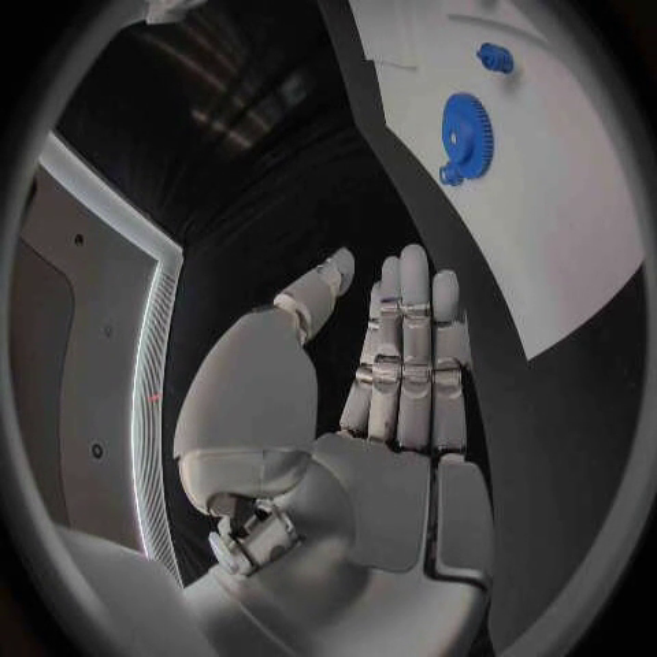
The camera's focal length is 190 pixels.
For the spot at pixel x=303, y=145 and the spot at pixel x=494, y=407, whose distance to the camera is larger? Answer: the spot at pixel x=303, y=145
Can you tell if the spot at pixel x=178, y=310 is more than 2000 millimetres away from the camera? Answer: no
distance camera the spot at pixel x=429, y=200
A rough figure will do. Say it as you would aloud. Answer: two hundred forty-five millimetres
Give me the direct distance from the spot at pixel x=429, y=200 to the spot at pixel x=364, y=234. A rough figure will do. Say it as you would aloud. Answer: five hundred sixteen millimetres
